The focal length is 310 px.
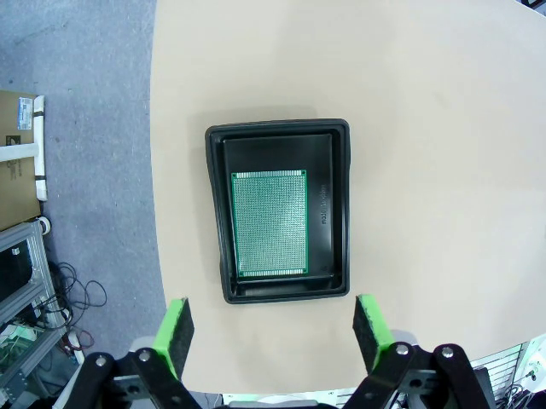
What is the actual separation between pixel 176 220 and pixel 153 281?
1089 millimetres

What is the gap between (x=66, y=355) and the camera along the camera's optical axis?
1367 mm

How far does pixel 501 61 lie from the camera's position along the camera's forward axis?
0.980ft

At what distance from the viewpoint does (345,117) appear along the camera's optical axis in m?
0.31

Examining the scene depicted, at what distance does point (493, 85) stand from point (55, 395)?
7.499 feet

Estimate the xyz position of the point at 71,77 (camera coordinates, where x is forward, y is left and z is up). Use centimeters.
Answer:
(105.3, 89.1, 57.7)

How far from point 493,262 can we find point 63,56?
1621mm

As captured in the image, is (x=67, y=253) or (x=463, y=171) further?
(x=67, y=253)

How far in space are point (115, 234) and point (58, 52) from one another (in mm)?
900

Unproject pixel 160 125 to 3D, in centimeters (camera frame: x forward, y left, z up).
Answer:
(30.5, 12.1, 8.8)

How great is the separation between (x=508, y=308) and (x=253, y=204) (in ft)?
1.48

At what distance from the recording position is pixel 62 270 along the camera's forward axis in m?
1.26

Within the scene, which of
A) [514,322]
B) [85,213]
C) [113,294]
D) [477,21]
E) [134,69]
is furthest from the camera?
[113,294]

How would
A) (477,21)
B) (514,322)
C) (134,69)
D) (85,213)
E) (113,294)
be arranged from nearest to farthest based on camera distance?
1. (477,21)
2. (514,322)
3. (134,69)
4. (85,213)
5. (113,294)

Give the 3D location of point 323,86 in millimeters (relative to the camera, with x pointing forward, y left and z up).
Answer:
(304, -52, 129)

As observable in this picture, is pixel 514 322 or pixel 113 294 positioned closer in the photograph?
pixel 514 322

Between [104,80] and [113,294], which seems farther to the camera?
[113,294]

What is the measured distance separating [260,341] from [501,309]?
15.33 inches

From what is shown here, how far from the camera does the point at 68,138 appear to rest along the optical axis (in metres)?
1.12

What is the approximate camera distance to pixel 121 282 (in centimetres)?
127.9

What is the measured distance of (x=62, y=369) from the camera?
4.743 feet

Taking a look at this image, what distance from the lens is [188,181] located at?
1.051 ft

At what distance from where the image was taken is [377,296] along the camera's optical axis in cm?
36.2
